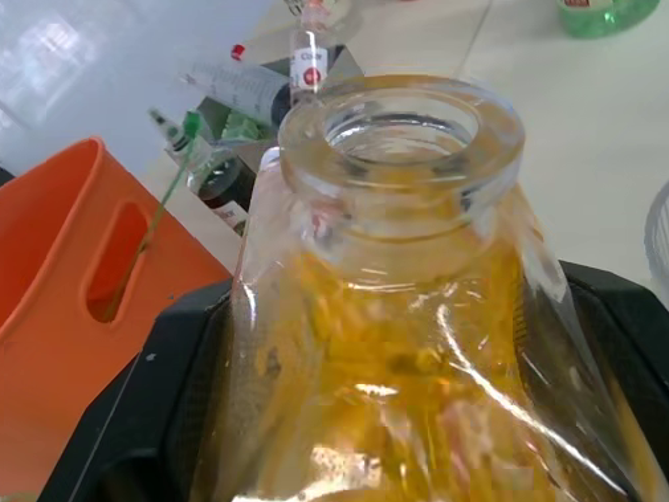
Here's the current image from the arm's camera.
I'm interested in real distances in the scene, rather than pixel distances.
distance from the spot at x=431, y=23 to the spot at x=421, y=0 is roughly 0.05m
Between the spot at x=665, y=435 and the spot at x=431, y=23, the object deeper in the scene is the spot at x=431, y=23.
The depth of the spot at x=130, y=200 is 0.30m.
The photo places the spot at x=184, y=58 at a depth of 0.48m.
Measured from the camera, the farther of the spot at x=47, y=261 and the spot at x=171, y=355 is the spot at x=47, y=261.
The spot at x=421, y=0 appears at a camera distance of 0.51m.
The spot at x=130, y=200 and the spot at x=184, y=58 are 0.24m apart.
